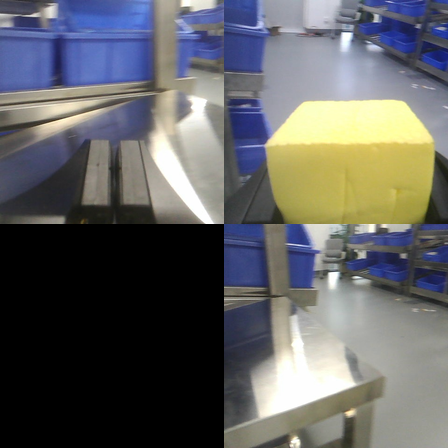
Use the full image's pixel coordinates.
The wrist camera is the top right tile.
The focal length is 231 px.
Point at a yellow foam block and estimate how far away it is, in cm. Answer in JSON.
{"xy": [350, 140], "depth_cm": 7.4}
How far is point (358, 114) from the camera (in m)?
0.09
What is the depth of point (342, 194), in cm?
7.8
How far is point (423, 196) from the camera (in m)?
0.08
